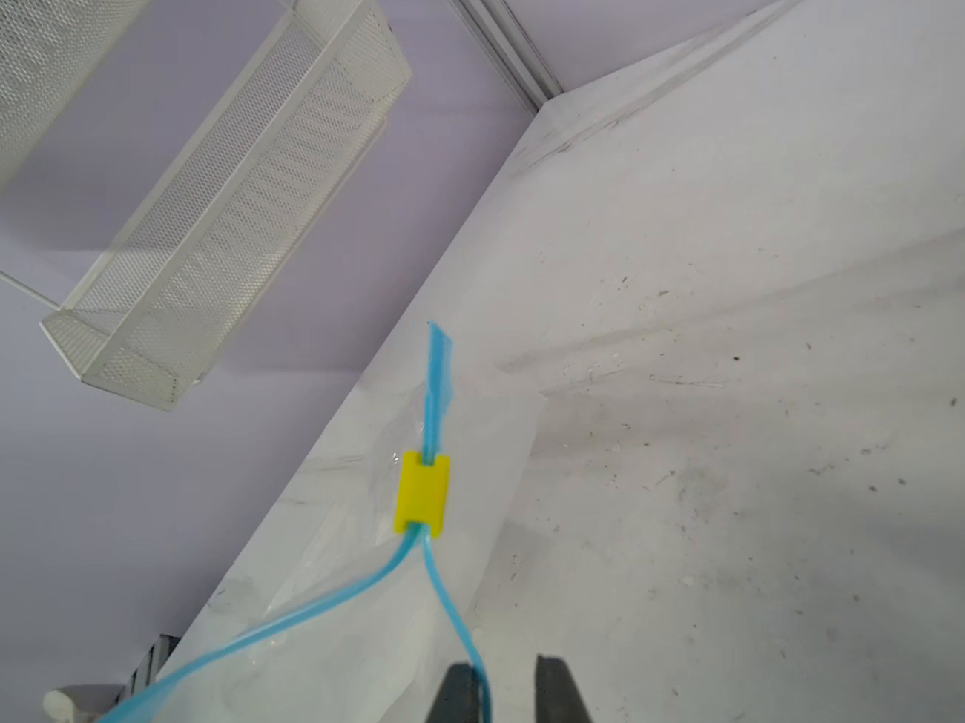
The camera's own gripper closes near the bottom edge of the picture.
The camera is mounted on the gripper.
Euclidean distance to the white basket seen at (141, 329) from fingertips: 361 millimeters.
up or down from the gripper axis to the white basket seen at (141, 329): Down.
